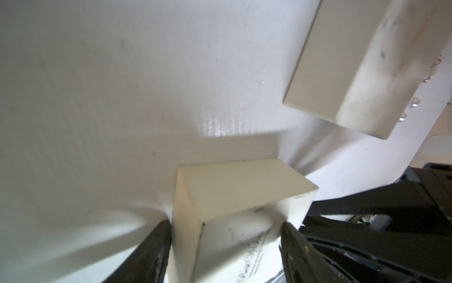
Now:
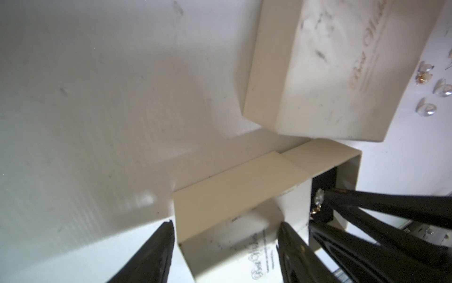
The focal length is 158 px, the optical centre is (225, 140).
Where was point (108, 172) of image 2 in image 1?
[152, 150]
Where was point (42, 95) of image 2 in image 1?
[97, 44]
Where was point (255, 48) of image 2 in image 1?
[311, 37]
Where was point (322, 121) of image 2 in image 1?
[363, 116]
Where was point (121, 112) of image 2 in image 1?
[181, 82]
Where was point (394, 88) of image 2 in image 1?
[407, 94]
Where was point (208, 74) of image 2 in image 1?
[268, 54]
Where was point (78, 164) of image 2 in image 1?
[122, 137]
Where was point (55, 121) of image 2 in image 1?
[107, 80]
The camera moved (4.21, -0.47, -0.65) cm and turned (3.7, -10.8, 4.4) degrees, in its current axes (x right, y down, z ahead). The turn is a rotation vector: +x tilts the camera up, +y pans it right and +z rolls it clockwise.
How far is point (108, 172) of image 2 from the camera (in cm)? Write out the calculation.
In image 1: (152, 150)
Lens distortion: small
With the camera's turn undone = (152, 150) rotated by (-3.7, 10.8, -4.4) degrees = (187, 164)
Parallax in x = 187 - 108 = 79 px
Pixels from centre = 187 - 225 = -38 px
Depth = (focal length * move right - pixels from centre * move ahead) / parallax = (158 * 4.21 - (-38) * (-0.65)) / 79 = (665.18 - 24.7) / 79 = 640.48 / 79 = 8.1 cm
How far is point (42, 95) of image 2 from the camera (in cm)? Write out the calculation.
In image 1: (97, 44)
Lens distortion: small, but non-square pixels can throw off triangulation
Depth ~ 6.3 cm
